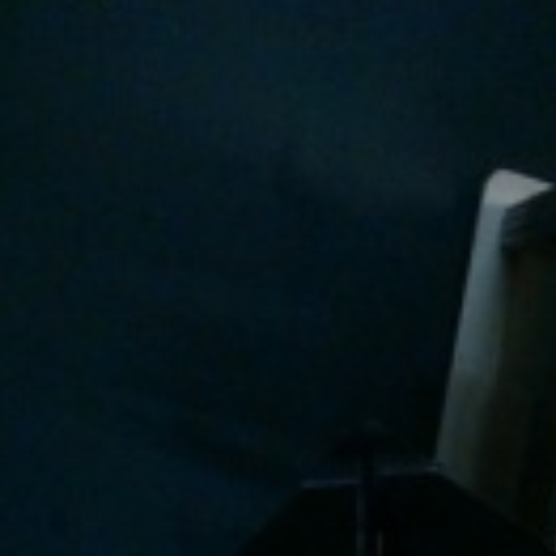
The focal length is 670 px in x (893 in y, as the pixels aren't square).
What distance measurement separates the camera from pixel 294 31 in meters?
0.316

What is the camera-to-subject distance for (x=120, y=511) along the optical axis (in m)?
0.318

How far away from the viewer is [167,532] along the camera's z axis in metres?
0.318

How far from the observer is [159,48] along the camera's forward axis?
1.040ft

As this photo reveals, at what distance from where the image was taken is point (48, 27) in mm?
317
